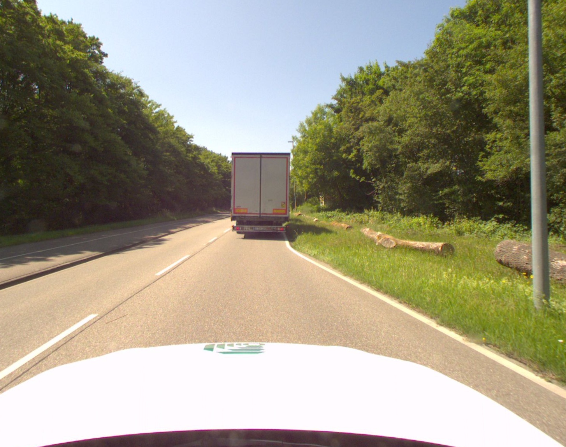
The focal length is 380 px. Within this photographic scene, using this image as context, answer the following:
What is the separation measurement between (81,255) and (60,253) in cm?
86

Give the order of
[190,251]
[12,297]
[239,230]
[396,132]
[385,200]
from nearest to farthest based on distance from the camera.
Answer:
[12,297]
[190,251]
[239,230]
[396,132]
[385,200]

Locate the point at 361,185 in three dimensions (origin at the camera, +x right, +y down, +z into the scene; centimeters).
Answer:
(683, -343, 3534)

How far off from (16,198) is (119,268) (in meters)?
21.3

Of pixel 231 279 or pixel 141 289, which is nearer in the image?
pixel 141 289

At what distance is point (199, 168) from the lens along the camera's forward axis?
2513 inches

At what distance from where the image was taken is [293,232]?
59.5ft

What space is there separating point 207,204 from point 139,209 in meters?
36.9

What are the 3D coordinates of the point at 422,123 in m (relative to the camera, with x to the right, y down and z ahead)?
(6.98, -5.14, 20.33)

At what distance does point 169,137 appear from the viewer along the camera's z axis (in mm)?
44592

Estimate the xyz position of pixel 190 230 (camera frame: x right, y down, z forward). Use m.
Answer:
(-5.88, 0.44, 23.23)

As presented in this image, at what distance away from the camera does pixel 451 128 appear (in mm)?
18643

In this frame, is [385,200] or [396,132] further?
[385,200]

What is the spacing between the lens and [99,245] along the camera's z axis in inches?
568

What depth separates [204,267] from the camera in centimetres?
898

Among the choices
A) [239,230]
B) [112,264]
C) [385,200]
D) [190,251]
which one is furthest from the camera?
[385,200]

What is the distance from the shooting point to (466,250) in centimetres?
1055

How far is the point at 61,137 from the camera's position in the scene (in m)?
23.1

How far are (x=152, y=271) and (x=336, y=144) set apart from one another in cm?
3002

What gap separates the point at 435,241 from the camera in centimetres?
1235

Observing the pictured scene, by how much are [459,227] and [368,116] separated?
49.5 ft

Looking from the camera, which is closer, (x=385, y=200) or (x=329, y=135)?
(x=385, y=200)

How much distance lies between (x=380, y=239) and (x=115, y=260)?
8475 millimetres
